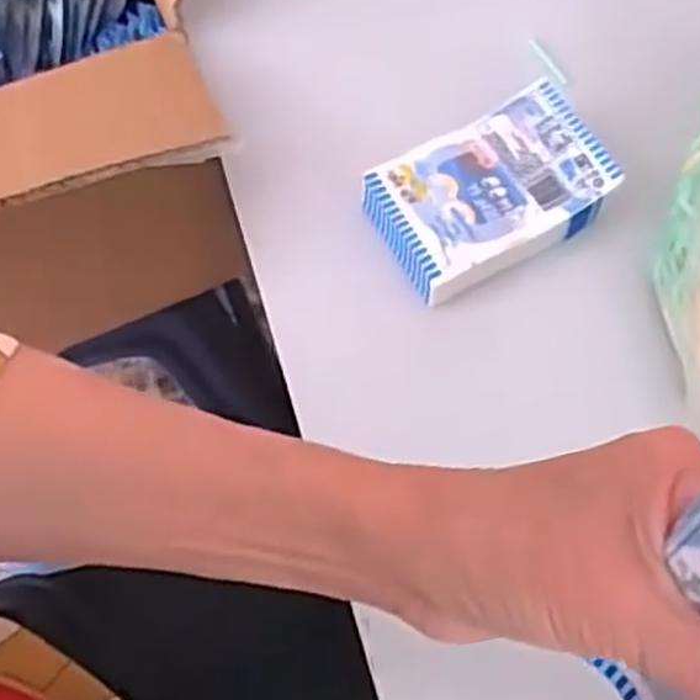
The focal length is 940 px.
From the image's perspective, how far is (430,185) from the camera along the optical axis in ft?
1.453

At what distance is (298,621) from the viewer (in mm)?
521

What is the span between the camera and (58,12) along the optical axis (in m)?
0.600

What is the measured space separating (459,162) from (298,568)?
23.5 cm

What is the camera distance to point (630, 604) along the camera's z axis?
23.8cm

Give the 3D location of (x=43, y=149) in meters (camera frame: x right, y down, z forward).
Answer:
(-0.162, -0.107, 0.507)

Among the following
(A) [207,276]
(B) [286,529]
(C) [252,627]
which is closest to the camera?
(B) [286,529]

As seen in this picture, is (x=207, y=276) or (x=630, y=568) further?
(x=207, y=276)

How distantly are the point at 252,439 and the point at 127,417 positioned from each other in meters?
0.042

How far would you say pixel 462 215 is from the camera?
0.433m

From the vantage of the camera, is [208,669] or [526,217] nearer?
[526,217]

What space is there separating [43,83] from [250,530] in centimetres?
31.4

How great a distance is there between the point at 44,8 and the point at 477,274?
0.355m

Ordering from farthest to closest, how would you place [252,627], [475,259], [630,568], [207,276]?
1. [207,276]
2. [252,627]
3. [475,259]
4. [630,568]

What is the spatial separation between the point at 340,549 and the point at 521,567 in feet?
0.173

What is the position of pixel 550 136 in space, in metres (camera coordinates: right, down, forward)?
(0.096, -0.102, 0.441)

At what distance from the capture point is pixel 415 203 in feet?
1.451

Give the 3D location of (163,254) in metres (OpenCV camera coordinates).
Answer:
(-0.126, -0.065, 0.647)

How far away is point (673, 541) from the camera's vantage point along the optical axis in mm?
244

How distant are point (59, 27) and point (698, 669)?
545 mm

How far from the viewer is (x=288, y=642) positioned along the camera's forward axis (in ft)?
1.710

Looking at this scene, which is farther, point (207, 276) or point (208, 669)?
point (207, 276)

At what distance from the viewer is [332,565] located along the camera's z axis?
27.8cm
